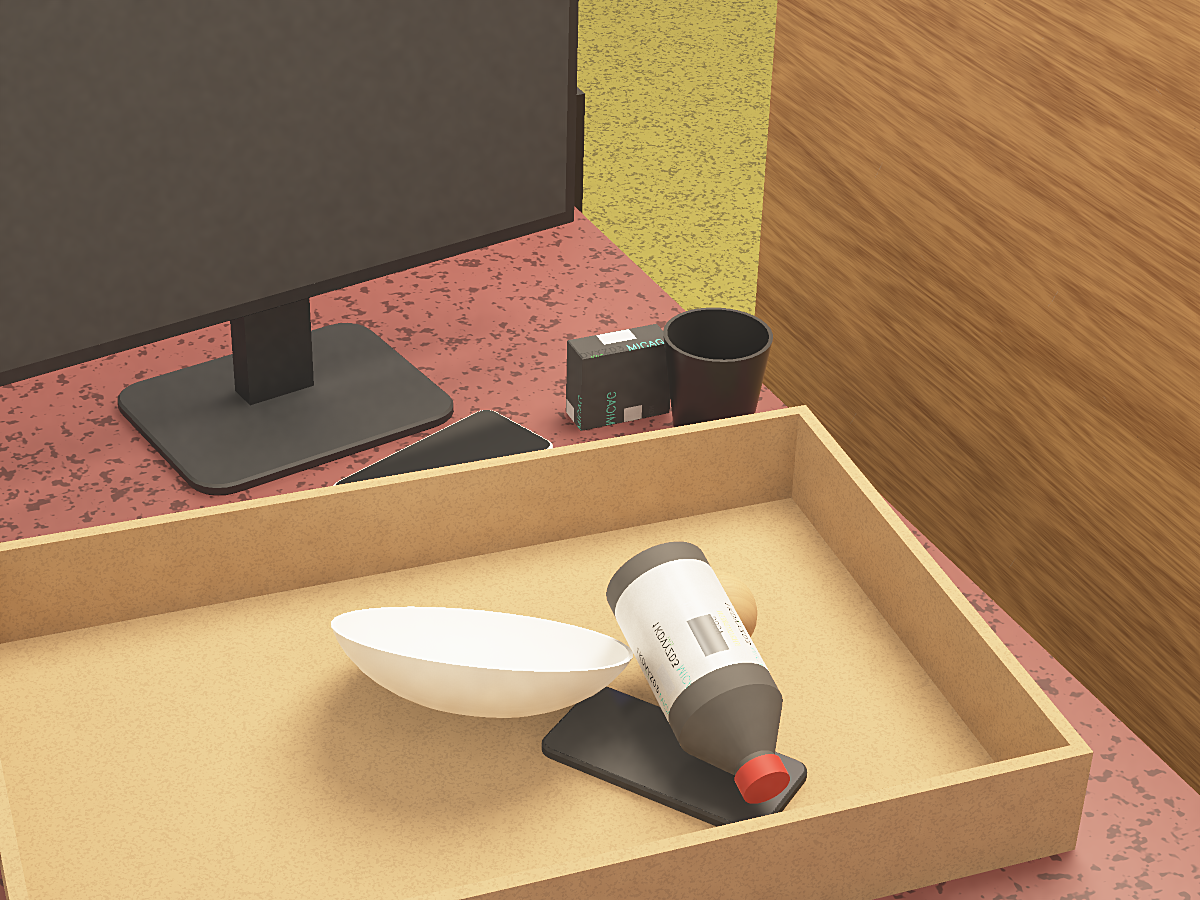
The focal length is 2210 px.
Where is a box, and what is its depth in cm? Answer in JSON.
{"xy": [617, 377], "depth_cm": 167.3}
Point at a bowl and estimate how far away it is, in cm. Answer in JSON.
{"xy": [482, 649], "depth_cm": 144.4}
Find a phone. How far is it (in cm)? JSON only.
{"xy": [654, 760], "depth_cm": 134.9}
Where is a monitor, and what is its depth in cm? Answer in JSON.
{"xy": [265, 199], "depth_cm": 159.6}
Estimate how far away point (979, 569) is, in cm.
191.5
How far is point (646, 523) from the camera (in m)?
1.577
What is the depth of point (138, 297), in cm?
157.2
